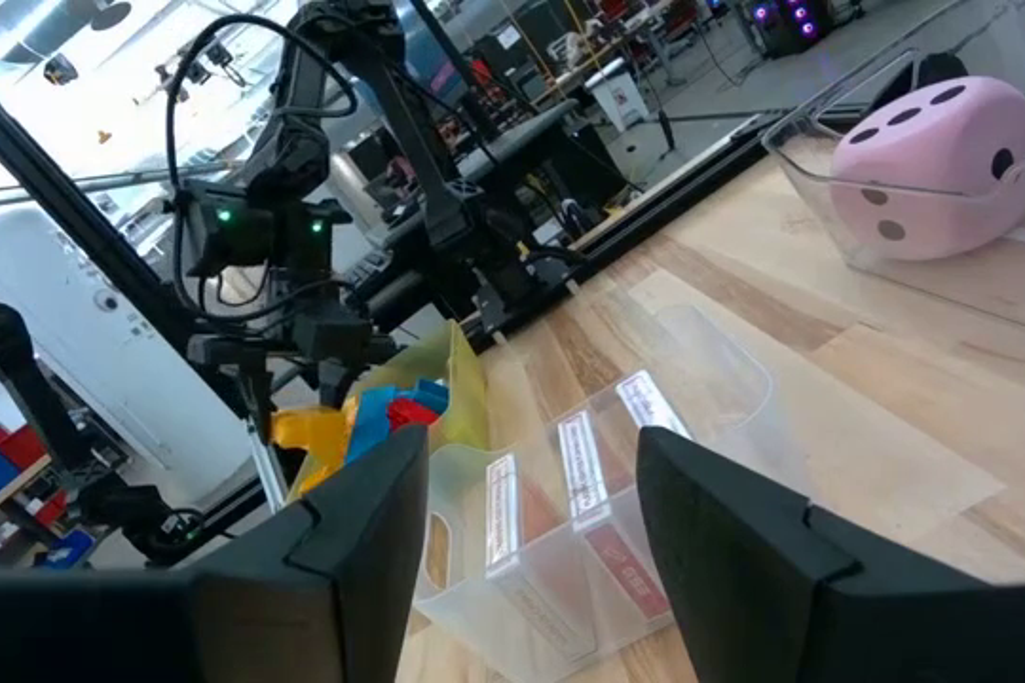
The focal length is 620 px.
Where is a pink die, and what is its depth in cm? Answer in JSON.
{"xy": [942, 141], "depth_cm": 33.6}
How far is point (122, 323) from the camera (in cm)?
438.7
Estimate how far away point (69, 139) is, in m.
4.14
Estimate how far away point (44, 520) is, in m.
3.68
